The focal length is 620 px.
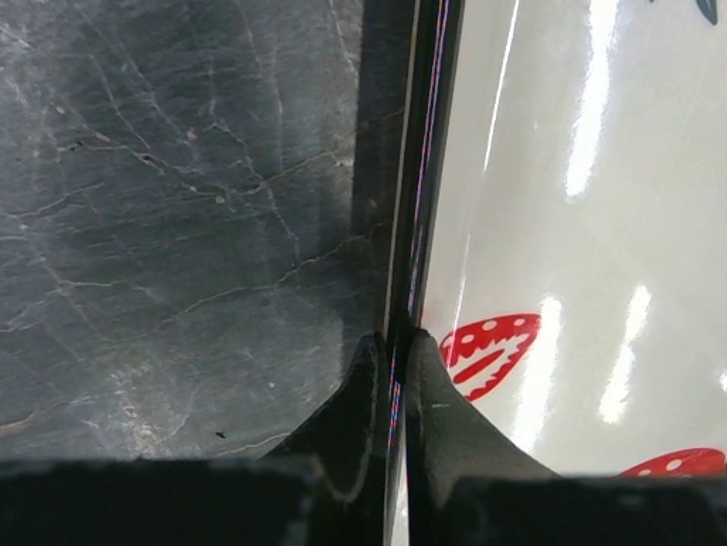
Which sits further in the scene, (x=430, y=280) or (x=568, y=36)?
(x=430, y=280)

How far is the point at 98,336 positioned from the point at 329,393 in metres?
0.060

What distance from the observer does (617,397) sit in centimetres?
20.6

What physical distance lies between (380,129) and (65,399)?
0.094 metres

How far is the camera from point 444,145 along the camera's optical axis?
132 millimetres

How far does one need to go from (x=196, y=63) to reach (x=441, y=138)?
5.1 centimetres

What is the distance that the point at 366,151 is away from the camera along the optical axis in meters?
0.131

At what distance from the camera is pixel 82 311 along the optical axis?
0.134m

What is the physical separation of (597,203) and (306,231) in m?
0.075

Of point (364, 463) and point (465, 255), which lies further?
point (465, 255)

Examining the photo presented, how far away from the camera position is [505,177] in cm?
14.1

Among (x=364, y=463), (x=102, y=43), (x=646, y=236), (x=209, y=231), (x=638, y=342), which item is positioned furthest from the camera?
(x=638, y=342)

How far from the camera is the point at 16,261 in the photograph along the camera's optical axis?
0.406ft

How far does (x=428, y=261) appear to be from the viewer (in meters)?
0.148

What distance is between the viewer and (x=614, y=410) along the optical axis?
0.210 m

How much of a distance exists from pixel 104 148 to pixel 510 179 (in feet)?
0.282

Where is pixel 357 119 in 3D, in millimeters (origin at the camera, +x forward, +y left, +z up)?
(126, 1, 31)

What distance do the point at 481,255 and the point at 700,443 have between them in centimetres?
16.2

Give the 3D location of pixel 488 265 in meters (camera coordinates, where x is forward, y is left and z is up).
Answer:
(0.154, -0.032, 0.002)

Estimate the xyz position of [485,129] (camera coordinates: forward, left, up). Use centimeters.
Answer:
(13.2, -2.7, 3.1)

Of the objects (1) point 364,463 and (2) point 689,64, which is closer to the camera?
(1) point 364,463

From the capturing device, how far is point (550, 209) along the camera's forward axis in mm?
150

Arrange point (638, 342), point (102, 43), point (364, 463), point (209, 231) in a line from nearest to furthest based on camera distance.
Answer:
1. point (364, 463)
2. point (102, 43)
3. point (209, 231)
4. point (638, 342)
